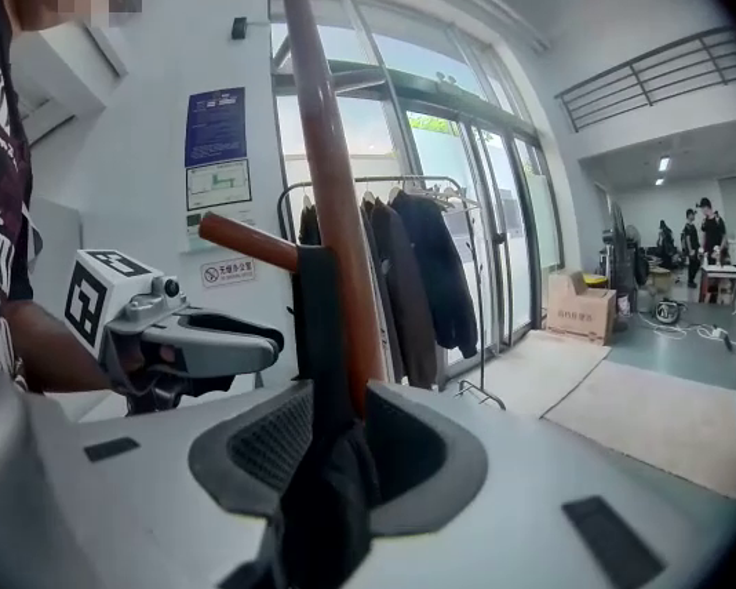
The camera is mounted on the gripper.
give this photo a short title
gripper at a wooden coat stand

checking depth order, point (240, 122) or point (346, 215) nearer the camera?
point (346, 215)

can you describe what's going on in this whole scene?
a gripper is holding a dark strap or piece of fabric next to a brown wooden pole with a short peg sticking out of it. another gripper with a black and white marker cube is on the left. behind them are a rack of dark clothes, tall glass doors, and a few people in the far part of the room.

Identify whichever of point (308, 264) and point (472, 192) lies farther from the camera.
point (472, 192)

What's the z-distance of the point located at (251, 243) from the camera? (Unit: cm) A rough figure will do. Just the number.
11

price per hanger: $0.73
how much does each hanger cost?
$0.73

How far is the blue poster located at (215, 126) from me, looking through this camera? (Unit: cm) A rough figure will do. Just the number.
64

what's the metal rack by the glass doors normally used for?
it's used for hanging up clothes like jackets and coats.

